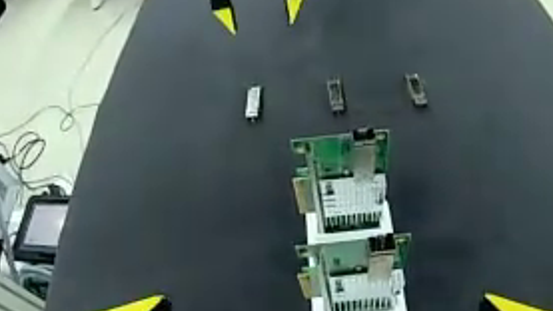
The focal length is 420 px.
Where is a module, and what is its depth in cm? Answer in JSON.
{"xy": [338, 184], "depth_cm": 31.4}
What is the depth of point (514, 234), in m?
0.38
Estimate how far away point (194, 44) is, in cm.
58.0
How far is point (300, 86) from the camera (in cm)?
51.5
